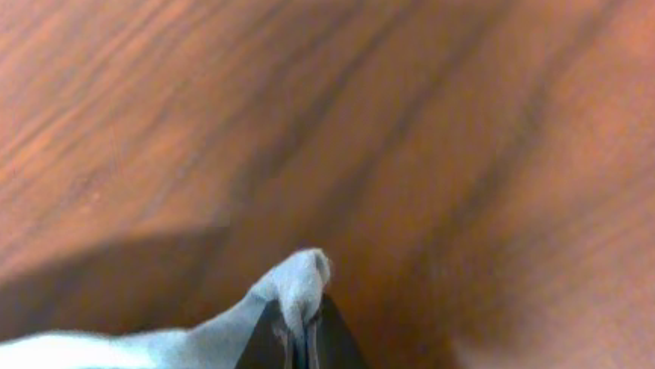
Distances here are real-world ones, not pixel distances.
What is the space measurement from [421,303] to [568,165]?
45 mm

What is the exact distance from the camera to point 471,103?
0.117m

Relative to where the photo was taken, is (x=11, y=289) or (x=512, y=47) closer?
(x=512, y=47)

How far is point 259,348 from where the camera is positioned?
0.073 metres

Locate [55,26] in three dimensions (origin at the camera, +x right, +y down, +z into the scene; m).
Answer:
(-0.082, -0.047, 0.139)

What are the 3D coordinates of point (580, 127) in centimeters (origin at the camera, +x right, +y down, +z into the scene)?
(5.6, -1.3, 11.2)

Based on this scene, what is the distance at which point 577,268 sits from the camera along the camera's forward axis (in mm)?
112

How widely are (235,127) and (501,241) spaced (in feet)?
0.232

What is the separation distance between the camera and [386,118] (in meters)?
0.121

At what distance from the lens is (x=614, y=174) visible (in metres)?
0.111

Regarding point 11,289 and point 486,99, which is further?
point 11,289

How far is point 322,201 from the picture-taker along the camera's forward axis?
123 millimetres

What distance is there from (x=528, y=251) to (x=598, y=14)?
0.183 ft

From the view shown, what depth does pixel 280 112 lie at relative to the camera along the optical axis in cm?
12.5

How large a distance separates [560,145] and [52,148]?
5.33 inches

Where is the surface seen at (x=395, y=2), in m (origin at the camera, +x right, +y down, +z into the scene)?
(0.017, -0.045, 0.121)

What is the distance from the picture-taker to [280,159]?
4.93 inches

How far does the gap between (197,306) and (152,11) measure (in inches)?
3.24

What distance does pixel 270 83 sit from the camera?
12.6cm

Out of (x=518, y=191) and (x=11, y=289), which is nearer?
(x=518, y=191)

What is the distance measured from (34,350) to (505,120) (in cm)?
13.9
